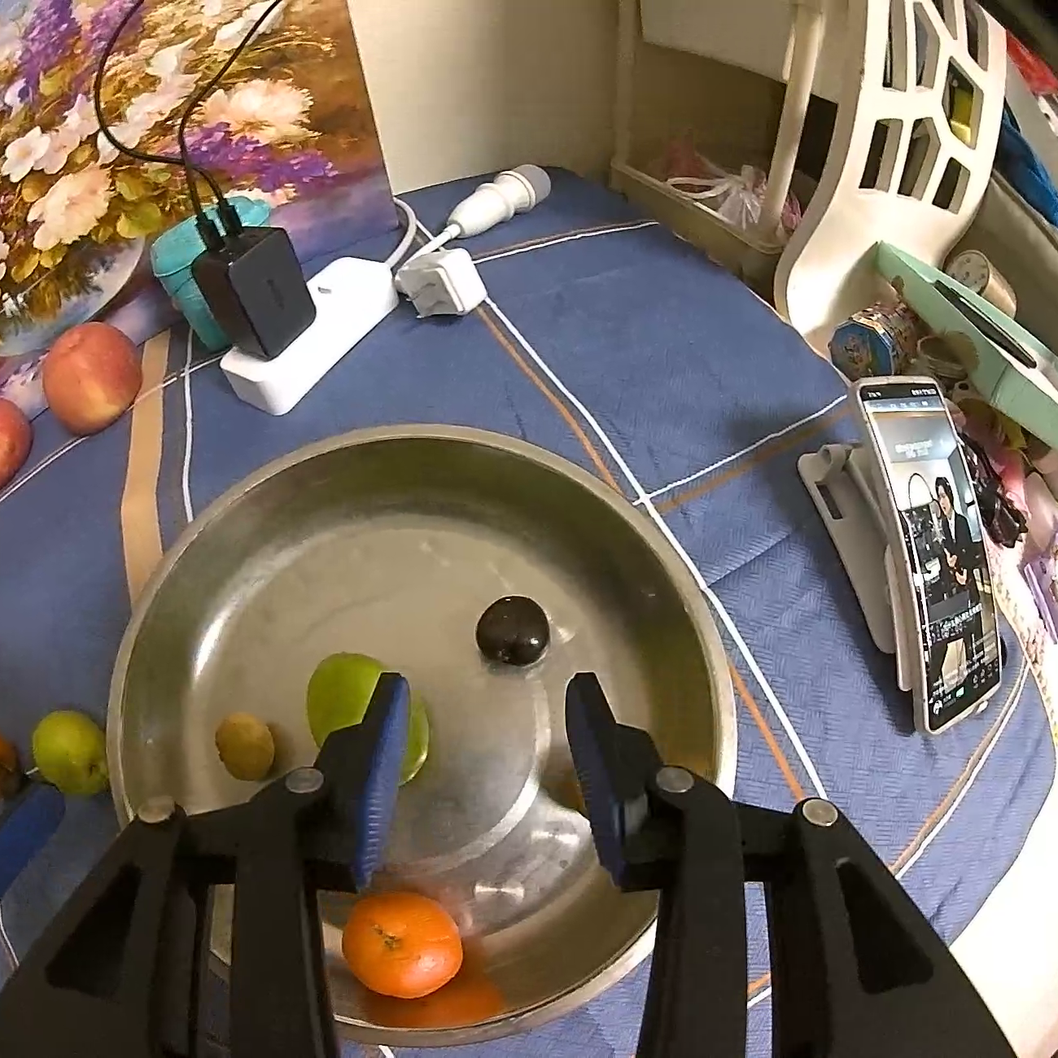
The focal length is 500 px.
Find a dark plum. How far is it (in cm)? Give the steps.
Location: (513, 631)
Opposite edges: (475, 631), (550, 631)
Span in the image = 550 - 475 = 75 px
Physical span ~ 2.7 cm
Distance from the camera = focal length * physical span / span in the image = 500 * 2.7 / 75 = 18.0 cm
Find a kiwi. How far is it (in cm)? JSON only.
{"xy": [244, 745], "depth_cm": 16.2}
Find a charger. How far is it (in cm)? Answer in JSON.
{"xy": [258, 295], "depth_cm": 20.2}
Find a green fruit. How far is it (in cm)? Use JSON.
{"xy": [348, 692], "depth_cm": 15.6}
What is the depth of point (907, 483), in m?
0.156
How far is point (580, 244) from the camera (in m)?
0.316
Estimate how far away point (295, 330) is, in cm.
23.7
